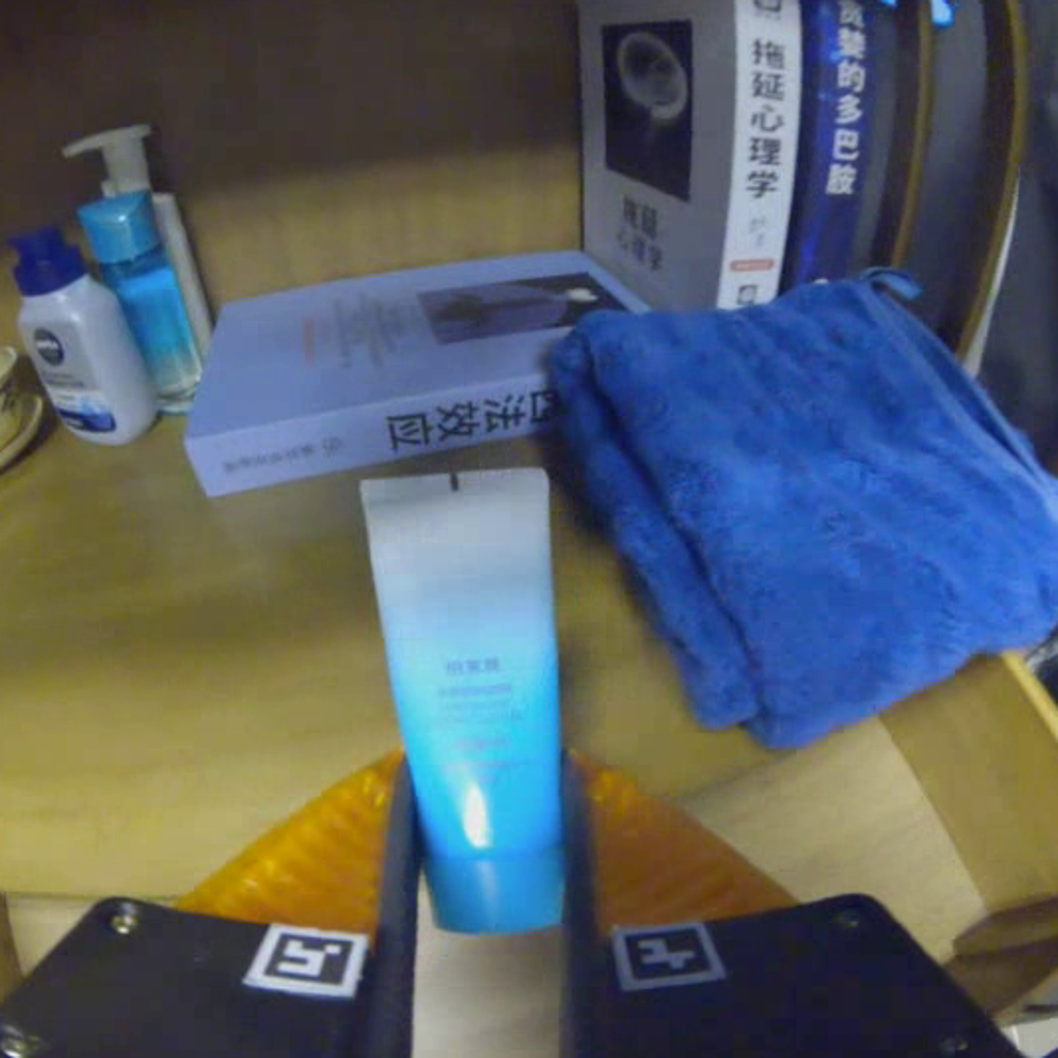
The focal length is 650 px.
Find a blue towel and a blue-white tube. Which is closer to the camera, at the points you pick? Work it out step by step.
Blue towel: at (852, 537), depth ~ 16.0 cm
Blue-white tube: at (456, 528), depth ~ 12.5 cm
Comparison: 12.5 < 16.0
Answer: blue-white tube
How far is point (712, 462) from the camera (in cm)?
17.7
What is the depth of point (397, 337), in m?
0.30
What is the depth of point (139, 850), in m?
0.15
